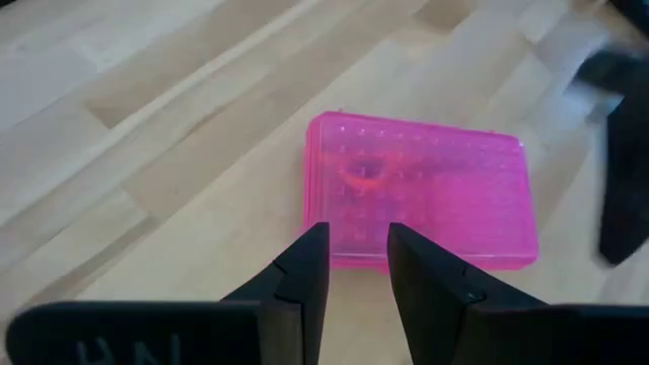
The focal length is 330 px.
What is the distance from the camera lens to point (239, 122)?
1.032 ft

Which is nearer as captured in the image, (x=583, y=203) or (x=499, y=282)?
(x=499, y=282)

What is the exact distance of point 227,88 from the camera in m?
0.320

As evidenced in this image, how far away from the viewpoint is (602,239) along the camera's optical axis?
0.558 ft

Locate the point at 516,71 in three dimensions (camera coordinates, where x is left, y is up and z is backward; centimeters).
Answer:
(-24.6, 14.8, -42.2)

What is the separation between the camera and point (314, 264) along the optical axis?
3.11 inches

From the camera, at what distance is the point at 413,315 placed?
0.082 metres

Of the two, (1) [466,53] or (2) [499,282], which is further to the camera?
(1) [466,53]

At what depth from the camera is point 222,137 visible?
1.005 ft

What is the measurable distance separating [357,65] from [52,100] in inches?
11.40

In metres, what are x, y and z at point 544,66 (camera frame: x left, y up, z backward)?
(-0.292, 0.160, -0.437)

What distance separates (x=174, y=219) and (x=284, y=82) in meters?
0.170

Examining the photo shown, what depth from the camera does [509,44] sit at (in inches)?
17.02

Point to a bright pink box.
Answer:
(421, 193)

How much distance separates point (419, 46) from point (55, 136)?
382 millimetres

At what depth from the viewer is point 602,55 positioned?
151 mm

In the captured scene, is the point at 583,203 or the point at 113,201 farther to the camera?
the point at 583,203

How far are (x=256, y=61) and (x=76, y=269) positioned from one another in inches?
9.54
